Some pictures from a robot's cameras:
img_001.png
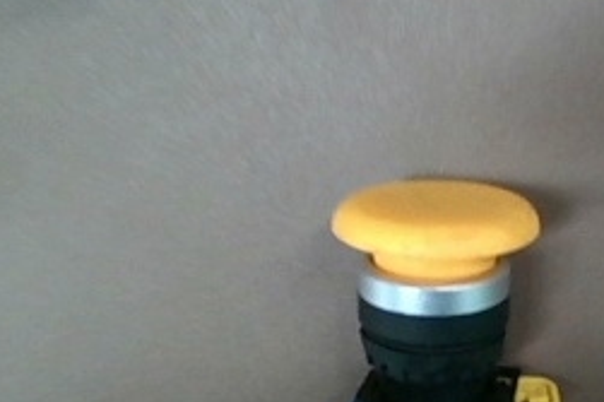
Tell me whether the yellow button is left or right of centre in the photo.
right
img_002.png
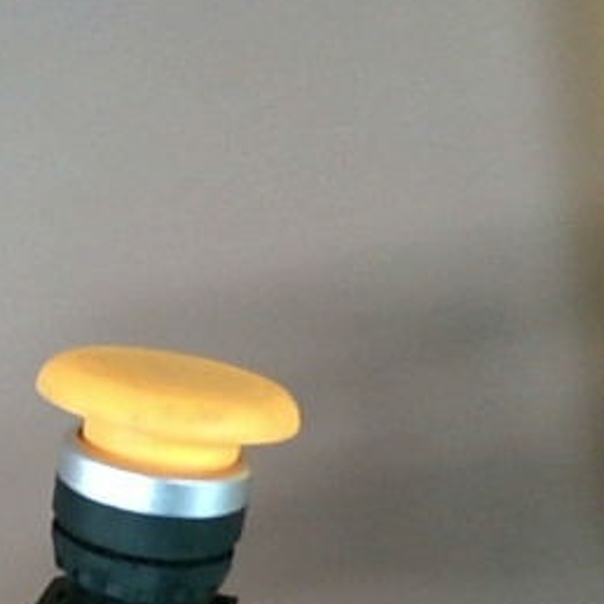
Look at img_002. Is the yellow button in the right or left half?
left
